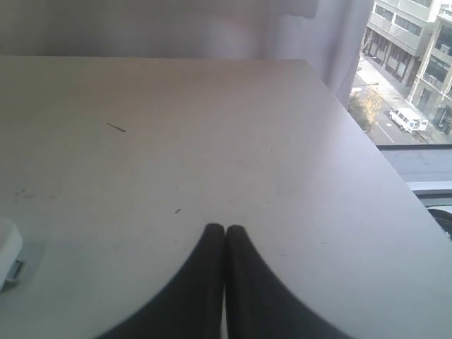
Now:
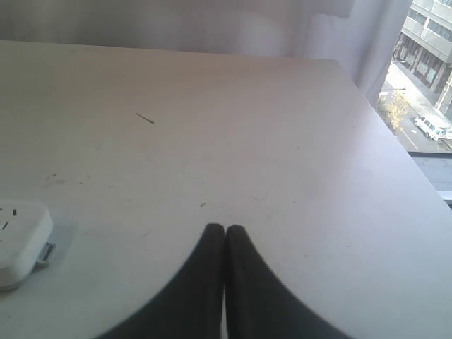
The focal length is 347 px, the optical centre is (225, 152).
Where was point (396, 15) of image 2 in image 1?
[360, 13]
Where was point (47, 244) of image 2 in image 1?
[17, 261]
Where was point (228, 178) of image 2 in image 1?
[201, 182]
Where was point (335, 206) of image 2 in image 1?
[306, 204]
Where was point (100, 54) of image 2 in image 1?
[69, 64]
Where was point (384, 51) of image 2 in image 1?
[351, 49]
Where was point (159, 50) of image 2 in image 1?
[129, 57]
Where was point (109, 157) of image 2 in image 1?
[80, 168]
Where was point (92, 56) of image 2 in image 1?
[60, 67]
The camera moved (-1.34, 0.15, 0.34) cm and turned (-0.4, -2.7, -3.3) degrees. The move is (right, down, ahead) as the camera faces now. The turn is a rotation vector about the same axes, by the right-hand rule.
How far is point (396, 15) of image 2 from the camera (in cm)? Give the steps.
In image 1: (360, 13)
Lens distortion: small
With the camera's turn undone = (360, 13) rotated by (0.4, 2.7, 3.3) degrees = (388, 16)
Shift in x = 388 − 396 = -8 px, too small to triangulate
Estimated depth ≈ 66.2 cm
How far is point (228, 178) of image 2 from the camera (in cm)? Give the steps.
In image 1: (201, 182)
Lens distortion: small
With the camera's turn undone = (201, 182) rotated by (0.4, 2.7, 3.3) degrees = (216, 179)
Shift in x = 216 − 228 = -12 px
Pixels from centre = 216 − 225 = -9 px
Depth = (focal length × move right − pixels from centre × move ahead) ÷ shift = (347 × (-1.34) − (-9) × 0.34) ÷ (-12) = (-464.98 − (-3.06)) ÷ (-12) = -461.92 ÷ (-12) = 38.5 cm
